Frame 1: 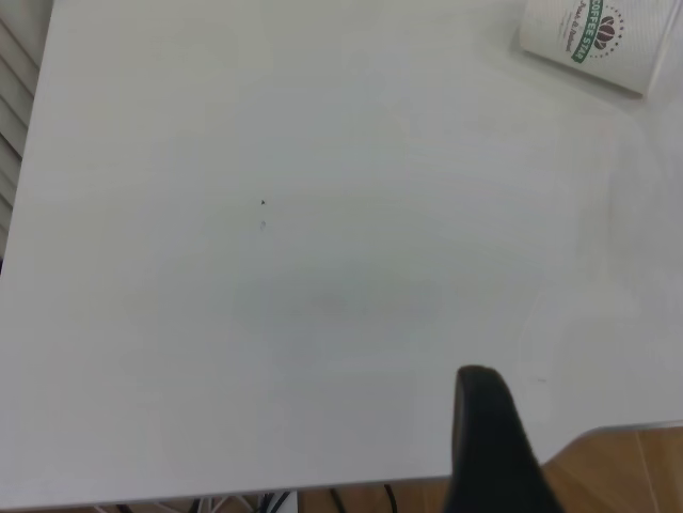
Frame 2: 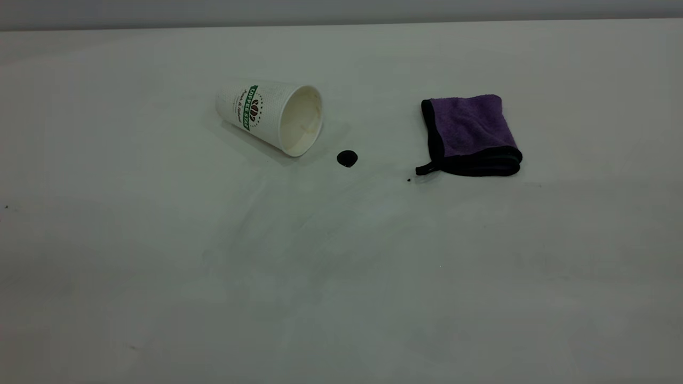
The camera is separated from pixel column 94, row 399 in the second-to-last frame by 49 centimetres.
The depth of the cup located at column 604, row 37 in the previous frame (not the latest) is 52 centimetres.
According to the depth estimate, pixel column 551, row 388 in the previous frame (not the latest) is 47 centimetres from the camera.
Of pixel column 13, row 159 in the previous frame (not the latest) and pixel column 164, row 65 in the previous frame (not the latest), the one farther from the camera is pixel column 13, row 159 in the previous frame (not the latest).
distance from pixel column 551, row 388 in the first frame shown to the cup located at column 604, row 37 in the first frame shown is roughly 28 centimetres
